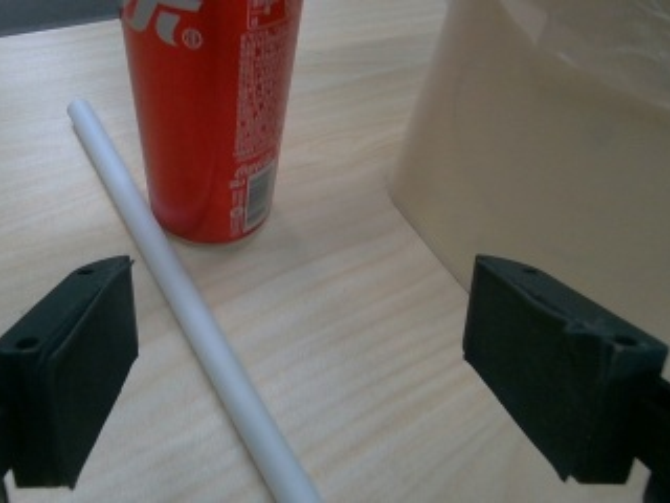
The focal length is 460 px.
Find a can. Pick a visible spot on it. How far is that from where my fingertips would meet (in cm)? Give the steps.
Where the fingertips would meet: at (306, 282), depth ≈ 11.4 cm
Can: at (210, 47), depth ≈ 13.5 cm
Ahead = object depth − fingertip depth = 13.5 − 11.4 = 2.1 cm
Right of the fingertips ≈ -2.7 cm
Down from the fingertips ≈ -6.8 cm
Straight-line distance = √(ahead² + right² + down²) = √(2.1² + (-2.7)² + (-6.8)²) = 7.6 cm
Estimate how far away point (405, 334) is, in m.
0.19
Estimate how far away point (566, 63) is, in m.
0.12
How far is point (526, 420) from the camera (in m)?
0.08
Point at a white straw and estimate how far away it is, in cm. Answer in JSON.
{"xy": [287, 480], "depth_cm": 14.8}
